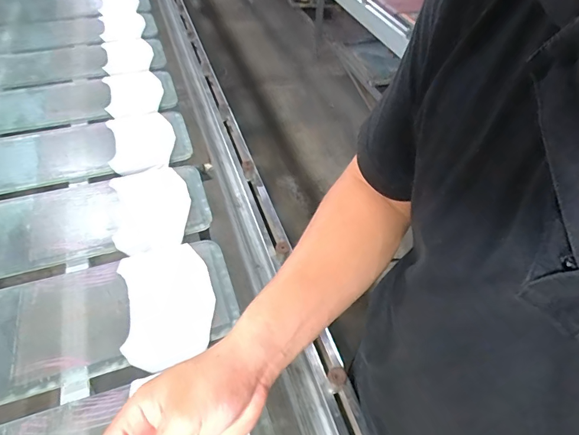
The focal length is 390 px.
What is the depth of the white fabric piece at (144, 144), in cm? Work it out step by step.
Edges: (107, 127), (172, 127)
Physical size ≈ 16.0 cm
Size in pixels = 172 - 107 = 65 px
Distance = focal length * physical size / size in pixels = 390 * 16.0 / 65 = 96.0 cm
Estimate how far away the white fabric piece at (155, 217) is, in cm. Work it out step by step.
Edges: (150, 170), (150, 250)
Physical size ≈ 16.5 cm
Size in pixels = 250 - 170 = 80 px
Distance = focal length * physical size / size in pixels = 390 * 16.5 / 80 = 80.4 cm
